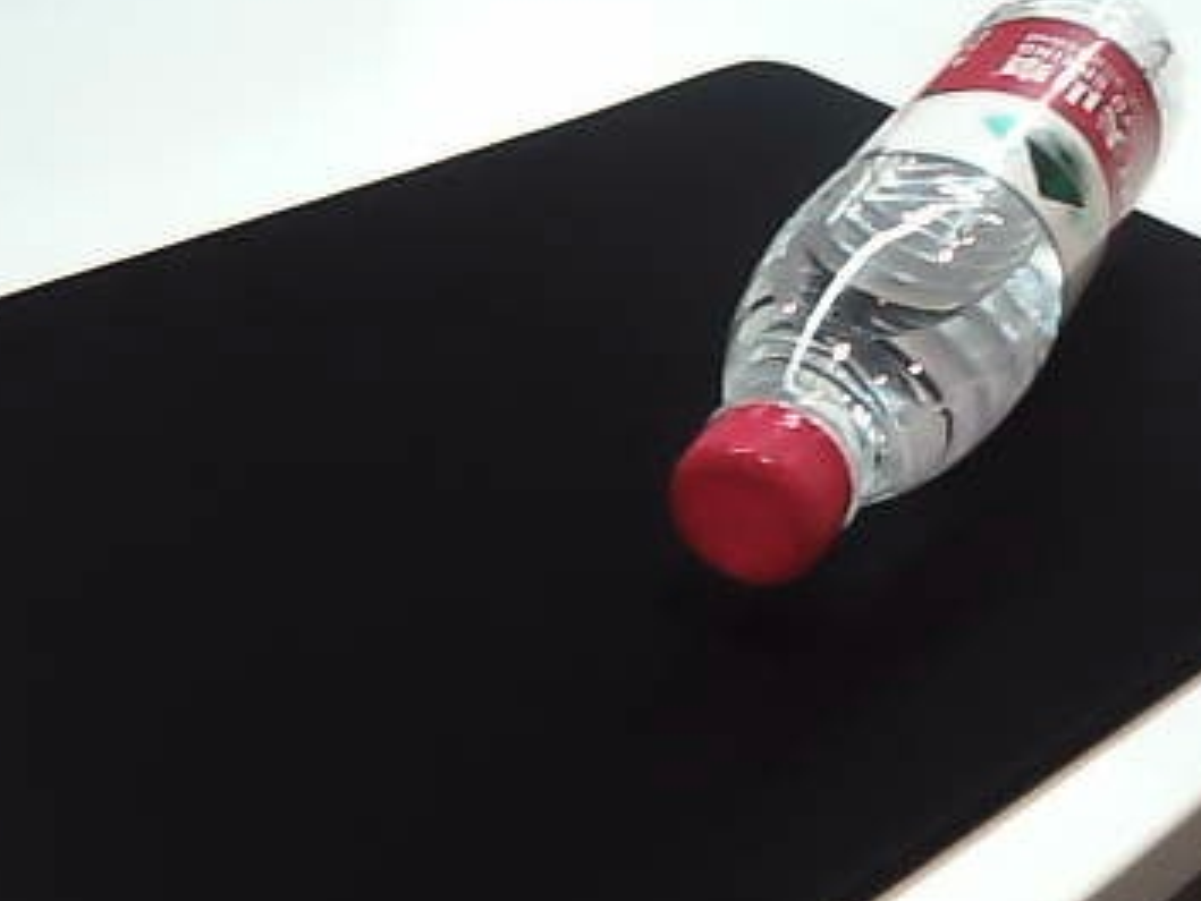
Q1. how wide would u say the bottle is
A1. 2.4 in

